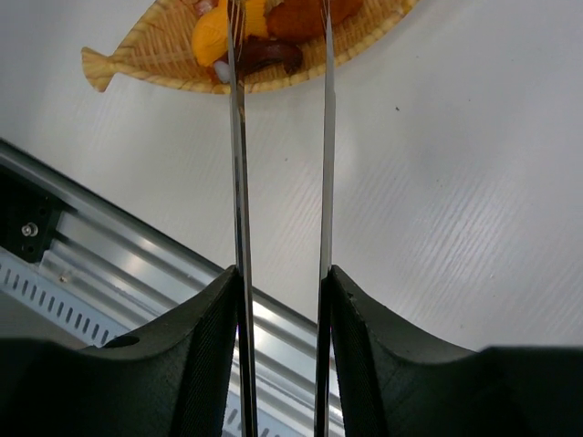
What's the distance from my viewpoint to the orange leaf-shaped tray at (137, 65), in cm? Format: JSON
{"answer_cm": 25.5}

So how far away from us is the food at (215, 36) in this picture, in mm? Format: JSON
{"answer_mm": 245}

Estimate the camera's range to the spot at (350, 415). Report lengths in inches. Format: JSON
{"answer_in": 3.6}

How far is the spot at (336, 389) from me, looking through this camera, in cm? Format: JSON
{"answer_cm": 29.4}

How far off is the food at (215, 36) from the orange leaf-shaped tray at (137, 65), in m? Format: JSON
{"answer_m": 0.061}

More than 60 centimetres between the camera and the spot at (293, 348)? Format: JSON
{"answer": false}

